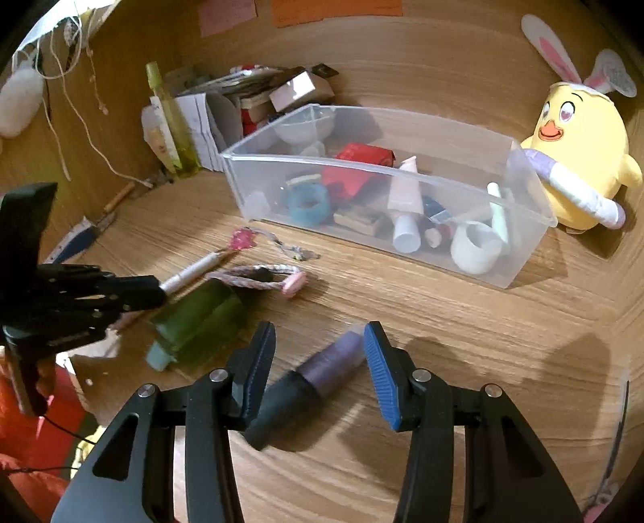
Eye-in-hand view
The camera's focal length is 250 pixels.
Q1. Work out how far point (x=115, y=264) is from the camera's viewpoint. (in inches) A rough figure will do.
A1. 10 in

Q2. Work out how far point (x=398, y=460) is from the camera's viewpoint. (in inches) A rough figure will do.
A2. 4 in

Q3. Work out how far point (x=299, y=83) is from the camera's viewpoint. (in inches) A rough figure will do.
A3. 11 in

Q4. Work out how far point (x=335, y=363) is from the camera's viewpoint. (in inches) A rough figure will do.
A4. 5 in

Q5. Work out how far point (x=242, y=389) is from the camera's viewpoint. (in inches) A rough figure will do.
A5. 3 in

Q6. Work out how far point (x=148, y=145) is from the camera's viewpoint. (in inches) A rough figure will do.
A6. 15 in

